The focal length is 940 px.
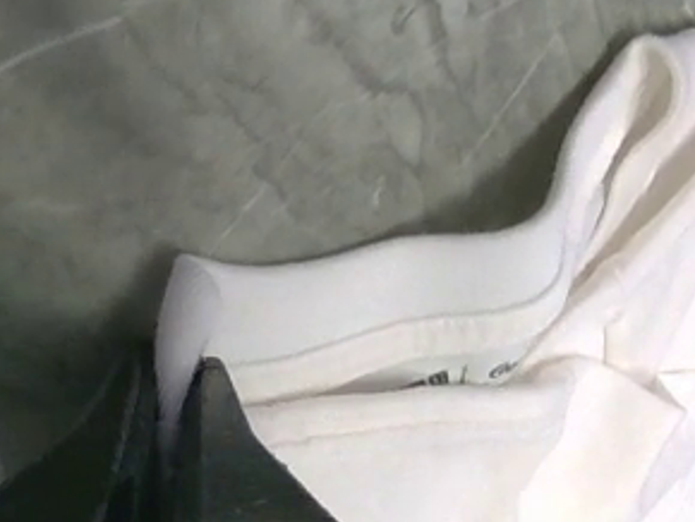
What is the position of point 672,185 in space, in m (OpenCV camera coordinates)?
(0.084, -0.020, 0.260)

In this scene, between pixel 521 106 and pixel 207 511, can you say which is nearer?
pixel 207 511

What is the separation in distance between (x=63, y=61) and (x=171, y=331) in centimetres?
4.6

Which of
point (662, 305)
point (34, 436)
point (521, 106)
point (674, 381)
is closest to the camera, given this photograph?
point (34, 436)

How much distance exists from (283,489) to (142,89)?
0.06m

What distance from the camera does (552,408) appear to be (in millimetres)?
248

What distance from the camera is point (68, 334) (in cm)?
13.6

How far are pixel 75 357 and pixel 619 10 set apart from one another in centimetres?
14.4

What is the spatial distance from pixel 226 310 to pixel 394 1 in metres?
0.06

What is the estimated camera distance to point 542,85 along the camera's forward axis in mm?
204

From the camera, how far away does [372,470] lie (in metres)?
0.20

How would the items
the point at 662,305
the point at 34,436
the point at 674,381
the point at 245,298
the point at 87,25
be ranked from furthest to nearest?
the point at 674,381, the point at 662,305, the point at 245,298, the point at 34,436, the point at 87,25

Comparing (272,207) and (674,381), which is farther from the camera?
(674,381)

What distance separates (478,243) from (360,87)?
54 millimetres

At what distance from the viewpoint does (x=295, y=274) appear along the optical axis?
167 mm

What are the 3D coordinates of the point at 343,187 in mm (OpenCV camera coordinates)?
(-1, -13, 170)

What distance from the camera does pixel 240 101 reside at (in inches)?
5.63

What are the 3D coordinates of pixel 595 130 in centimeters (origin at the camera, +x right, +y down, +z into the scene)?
(5.5, -2.9, 22.0)

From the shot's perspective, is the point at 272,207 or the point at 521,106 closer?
the point at 272,207

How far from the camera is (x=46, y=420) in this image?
0.14 metres

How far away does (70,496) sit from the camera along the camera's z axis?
8.5 cm

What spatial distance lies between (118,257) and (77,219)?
0.035 ft

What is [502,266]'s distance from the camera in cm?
21.1
